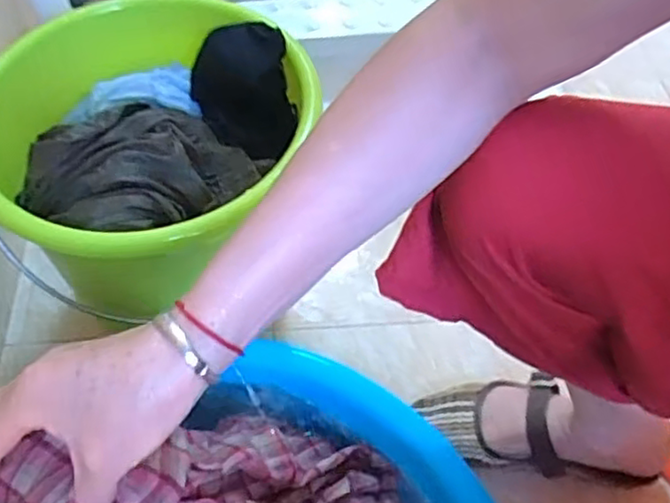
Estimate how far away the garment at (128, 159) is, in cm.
56.8
